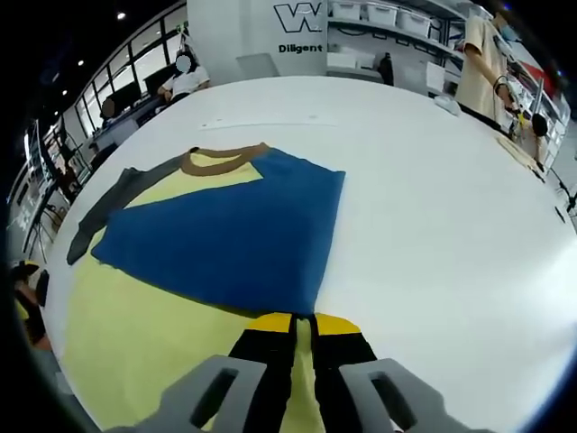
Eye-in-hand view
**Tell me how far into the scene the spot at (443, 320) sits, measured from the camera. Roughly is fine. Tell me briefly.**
104 millimeters.

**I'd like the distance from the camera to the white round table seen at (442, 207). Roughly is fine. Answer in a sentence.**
That's 173 millimeters.

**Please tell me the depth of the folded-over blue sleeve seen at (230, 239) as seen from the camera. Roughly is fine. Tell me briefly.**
About 150 millimeters from the camera.

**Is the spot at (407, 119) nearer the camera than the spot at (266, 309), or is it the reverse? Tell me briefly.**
the spot at (266, 309)

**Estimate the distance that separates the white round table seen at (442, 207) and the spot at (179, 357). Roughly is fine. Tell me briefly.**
approx 291 millimeters

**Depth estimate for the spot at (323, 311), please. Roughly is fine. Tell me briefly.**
Approximately 122 millimeters.

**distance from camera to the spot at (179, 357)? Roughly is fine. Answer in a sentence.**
The spot at (179, 357) sits about 95 millimeters away.

